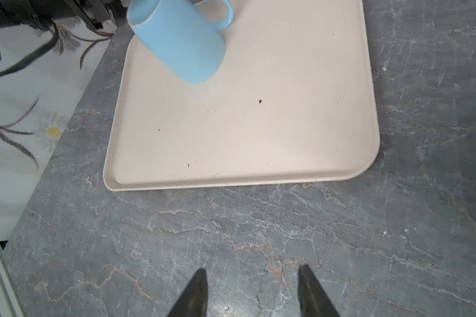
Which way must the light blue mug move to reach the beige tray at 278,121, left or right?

right

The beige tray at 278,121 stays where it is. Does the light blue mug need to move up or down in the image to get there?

down

